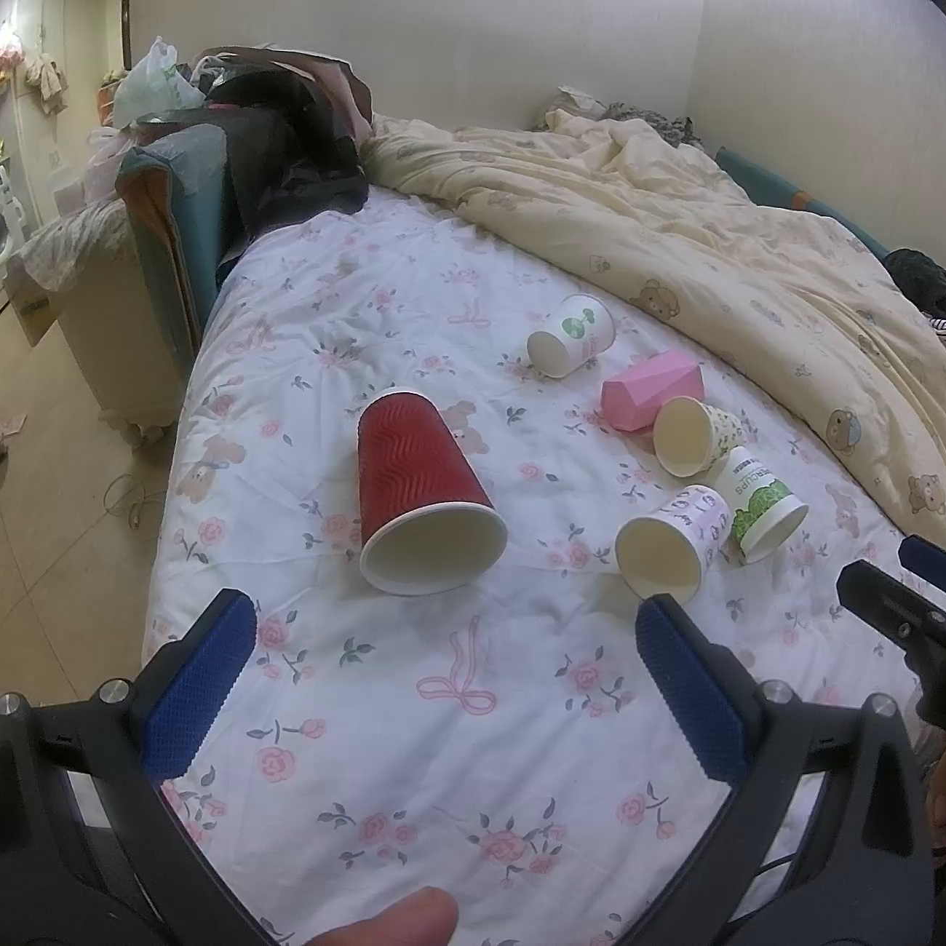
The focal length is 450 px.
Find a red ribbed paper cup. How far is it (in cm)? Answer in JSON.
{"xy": [431, 530], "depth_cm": 26.5}
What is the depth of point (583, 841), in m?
0.173
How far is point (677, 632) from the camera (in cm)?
8.6
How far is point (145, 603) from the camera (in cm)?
69.1
